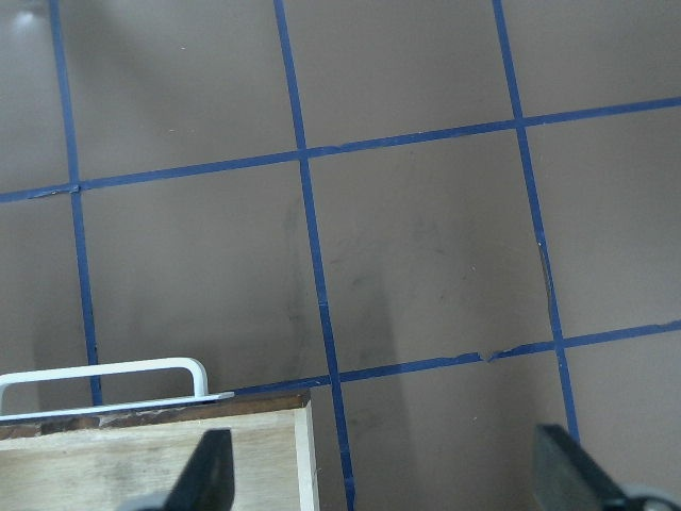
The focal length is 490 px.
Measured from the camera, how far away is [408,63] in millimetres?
540

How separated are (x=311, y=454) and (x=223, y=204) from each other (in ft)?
0.899

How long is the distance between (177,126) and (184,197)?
78 mm

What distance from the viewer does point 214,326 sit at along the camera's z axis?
1.691 ft

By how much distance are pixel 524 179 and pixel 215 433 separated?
473mm

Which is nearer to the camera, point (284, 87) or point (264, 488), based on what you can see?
point (264, 488)

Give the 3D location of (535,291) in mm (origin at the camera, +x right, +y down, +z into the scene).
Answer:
(201, 41, 523)

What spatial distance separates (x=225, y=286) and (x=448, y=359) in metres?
0.247

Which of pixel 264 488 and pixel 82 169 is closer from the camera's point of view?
pixel 264 488

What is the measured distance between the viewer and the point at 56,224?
1.707ft

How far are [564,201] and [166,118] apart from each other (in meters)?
0.439

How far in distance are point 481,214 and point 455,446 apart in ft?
0.804

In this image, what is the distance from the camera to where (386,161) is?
20.91 inches

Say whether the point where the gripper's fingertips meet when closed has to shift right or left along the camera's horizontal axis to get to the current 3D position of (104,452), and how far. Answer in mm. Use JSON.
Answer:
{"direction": "left", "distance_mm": 202}

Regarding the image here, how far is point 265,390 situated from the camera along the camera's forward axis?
0.510 meters

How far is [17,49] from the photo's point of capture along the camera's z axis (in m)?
0.534

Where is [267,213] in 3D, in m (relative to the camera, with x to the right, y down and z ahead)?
(-0.084, -0.042, 0.525)

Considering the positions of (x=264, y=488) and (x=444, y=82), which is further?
(x=444, y=82)

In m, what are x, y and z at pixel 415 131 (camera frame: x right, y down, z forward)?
(0.075, -0.131, 0.534)

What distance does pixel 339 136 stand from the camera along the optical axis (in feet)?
1.747

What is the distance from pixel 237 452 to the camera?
1.251ft

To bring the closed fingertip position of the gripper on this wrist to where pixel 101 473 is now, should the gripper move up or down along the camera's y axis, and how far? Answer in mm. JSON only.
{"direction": "down", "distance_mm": 114}

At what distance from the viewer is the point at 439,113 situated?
1.759 feet

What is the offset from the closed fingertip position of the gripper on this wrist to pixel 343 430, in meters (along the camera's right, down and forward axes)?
(-0.014, 0.125, 0.350)

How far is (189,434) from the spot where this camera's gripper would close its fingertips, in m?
0.276
